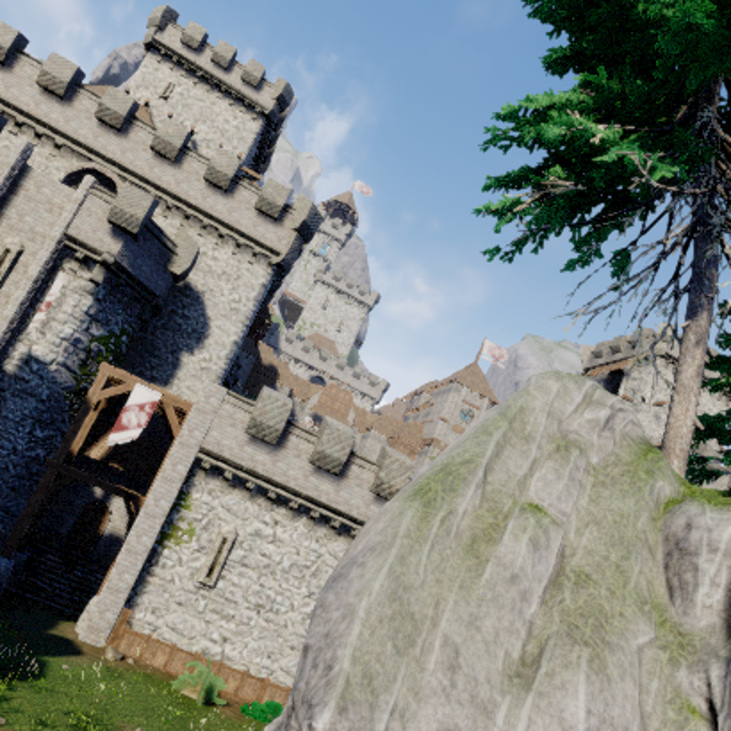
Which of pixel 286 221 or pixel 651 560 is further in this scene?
pixel 286 221

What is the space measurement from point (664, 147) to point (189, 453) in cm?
1905

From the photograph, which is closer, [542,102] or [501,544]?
[501,544]

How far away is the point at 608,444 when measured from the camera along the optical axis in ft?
15.9

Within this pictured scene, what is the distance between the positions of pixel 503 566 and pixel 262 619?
21.7m

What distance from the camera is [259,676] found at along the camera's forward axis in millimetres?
21663

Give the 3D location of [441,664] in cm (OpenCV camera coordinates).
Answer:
(37, 147, 271)

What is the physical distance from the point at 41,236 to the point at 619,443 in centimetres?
2567

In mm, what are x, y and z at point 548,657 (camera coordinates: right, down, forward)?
(915, 1479, 2824)

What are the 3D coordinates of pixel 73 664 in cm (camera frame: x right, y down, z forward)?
(-936, 957, 1682)

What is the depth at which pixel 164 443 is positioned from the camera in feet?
91.5

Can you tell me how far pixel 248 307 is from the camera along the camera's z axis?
101ft

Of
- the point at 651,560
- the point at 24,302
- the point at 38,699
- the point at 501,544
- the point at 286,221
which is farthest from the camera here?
the point at 286,221

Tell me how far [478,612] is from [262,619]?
71.5ft

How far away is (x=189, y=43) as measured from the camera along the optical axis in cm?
4510

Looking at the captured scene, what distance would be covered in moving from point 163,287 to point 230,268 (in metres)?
4.75

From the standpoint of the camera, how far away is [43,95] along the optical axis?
2890 centimetres

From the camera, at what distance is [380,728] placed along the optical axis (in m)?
2.40

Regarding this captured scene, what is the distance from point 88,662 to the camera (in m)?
17.5

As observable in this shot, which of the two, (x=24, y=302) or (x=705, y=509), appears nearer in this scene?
(x=705, y=509)

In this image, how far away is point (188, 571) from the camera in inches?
848

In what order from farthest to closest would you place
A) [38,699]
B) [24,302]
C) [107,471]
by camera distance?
[107,471]
[24,302]
[38,699]

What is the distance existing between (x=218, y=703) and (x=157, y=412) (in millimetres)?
14128
